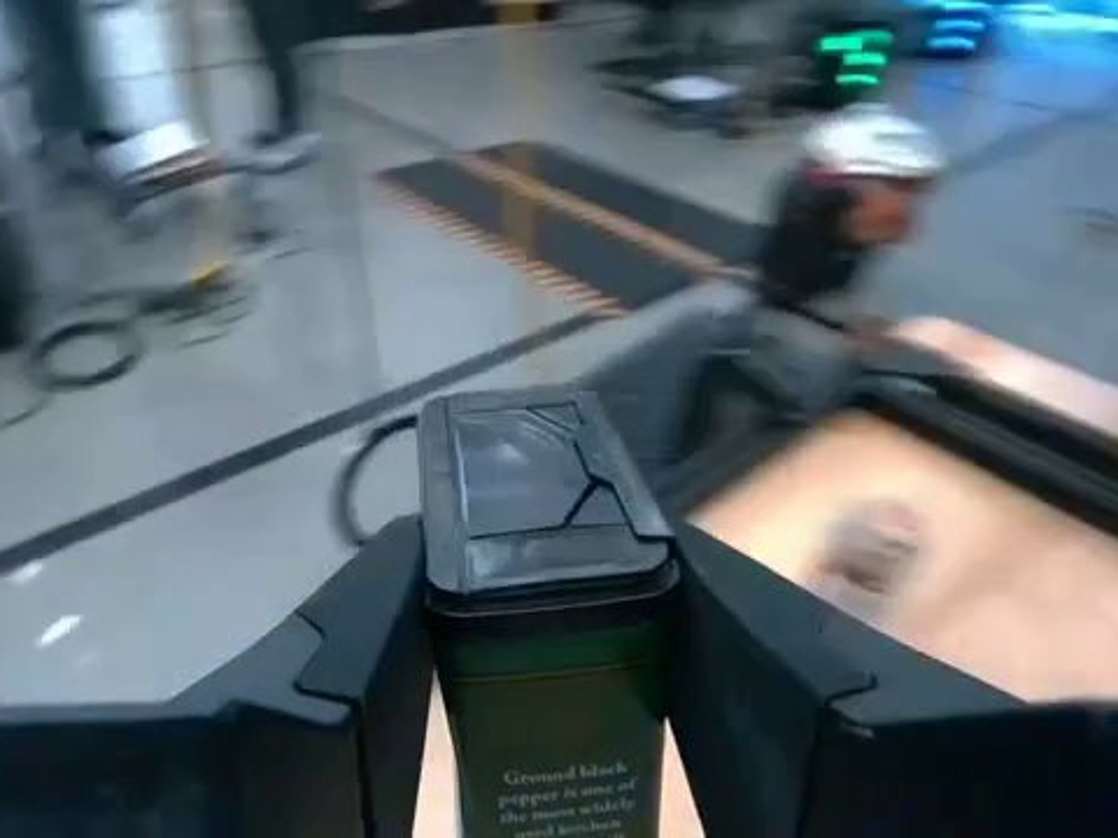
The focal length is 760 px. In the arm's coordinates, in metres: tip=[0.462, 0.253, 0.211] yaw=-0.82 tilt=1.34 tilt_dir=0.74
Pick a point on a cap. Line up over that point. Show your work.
Cap: pixel (536, 494)
Spot straight below the gripper: (527, 557)
Offset right in the picture ~ -0.001 m
Offset up in the picture ~ -0.004 m
Picture right, in the arm's axes = (cos(yaw), sin(yaw)) = (cos(-0.82), sin(-0.82)) = (0.682, -0.731)
Picture up, in the arm's axes = (-sin(yaw), cos(yaw)) = (0.731, 0.682)
Move = offset right * picture right + offset up * picture up = -0.001 * (0.682, -0.731) + (-0.004) * (0.731, 0.682) = (-0.004, -0.002) m
Target = tip + move = (0.462, 0.253) + (-0.004, -0.002) = (0.458, 0.251) m
Length of the move = sqrt((-0.004)**2 + (-0.002)**2) = 0.004 m
Lined up to begin with (within 0.02 m)? 0.004 < 0.02, so yes
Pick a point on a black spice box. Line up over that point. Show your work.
Black spice box: pixel (546, 585)
Spot straight below the gripper: (527, 557)
Offset right in the picture ~ -0.001 m
Offset up in the picture ~ -0.020 m
Picture right, in the arm's axes = (cos(yaw), sin(yaw)) = (cos(-0.82), sin(-0.82)) = (0.682, -0.731)
Picture up, in the arm's axes = (-sin(yaw), cos(yaw)) = (0.731, 0.682)
Move = offset right * picture right + offset up * picture up = -0.001 * (0.682, -0.731) + (-0.020) * (0.731, 0.682) = (-0.015, -0.013) m
Target = tip + move = (0.462, 0.253) + (-0.015, -0.013) = (0.447, 0.240) m
Length of the move = sqrt((-0.015)**2 + (-0.013)**2) = 0.01985 m
Lined up to begin with (within 0.02 m)? 0.01985 < 0.02, so yes
